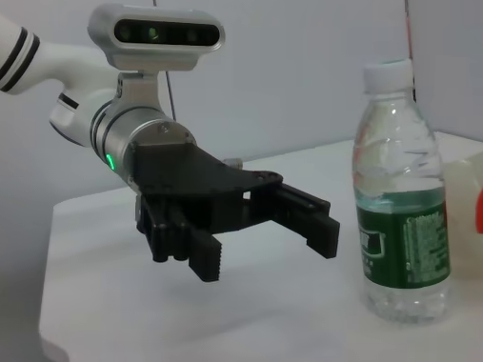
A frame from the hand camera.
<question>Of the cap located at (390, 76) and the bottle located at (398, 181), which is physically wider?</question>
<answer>the bottle</answer>
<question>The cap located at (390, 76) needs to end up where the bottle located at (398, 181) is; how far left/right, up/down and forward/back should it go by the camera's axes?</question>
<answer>6 mm to the right / 67 mm down / 2 mm forward</answer>
